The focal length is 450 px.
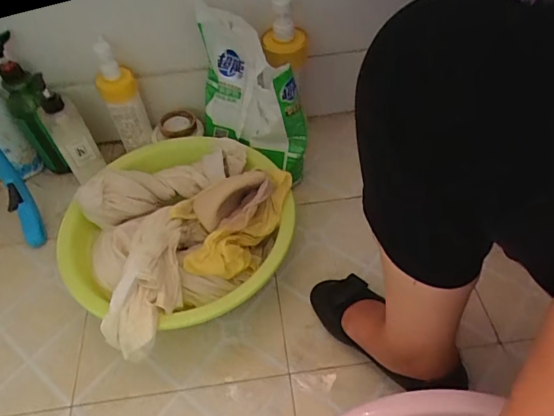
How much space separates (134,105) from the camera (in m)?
0.825

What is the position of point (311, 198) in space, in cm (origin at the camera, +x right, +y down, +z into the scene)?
(6.5, -1.7, 84.6)

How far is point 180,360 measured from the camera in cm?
65.2

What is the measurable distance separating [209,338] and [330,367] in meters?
0.184

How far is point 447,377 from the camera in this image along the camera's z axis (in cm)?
51.9

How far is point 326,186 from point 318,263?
0.164 m

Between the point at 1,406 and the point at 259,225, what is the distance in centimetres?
43.8

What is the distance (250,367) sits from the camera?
2.086 feet

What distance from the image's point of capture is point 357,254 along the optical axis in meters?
0.764

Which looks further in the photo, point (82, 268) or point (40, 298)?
point (40, 298)

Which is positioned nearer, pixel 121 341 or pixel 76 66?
pixel 121 341

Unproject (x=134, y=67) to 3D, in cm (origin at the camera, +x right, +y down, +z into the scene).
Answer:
(-28.4, -28.1, 90.0)

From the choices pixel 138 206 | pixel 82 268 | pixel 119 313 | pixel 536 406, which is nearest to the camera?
pixel 536 406

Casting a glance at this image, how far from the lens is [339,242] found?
790mm

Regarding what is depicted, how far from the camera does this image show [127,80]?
788 mm

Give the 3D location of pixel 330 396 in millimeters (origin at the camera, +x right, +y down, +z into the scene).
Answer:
(71, 249, 597)

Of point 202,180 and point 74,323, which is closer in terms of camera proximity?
point 74,323

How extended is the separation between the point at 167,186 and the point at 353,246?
33.3 centimetres

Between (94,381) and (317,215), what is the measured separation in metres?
0.449

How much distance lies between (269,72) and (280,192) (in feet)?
0.596

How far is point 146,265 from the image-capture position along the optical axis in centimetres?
56.9

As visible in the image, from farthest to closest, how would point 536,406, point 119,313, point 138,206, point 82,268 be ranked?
point 138,206 > point 82,268 > point 119,313 > point 536,406

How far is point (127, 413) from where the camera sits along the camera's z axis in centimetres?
61.0
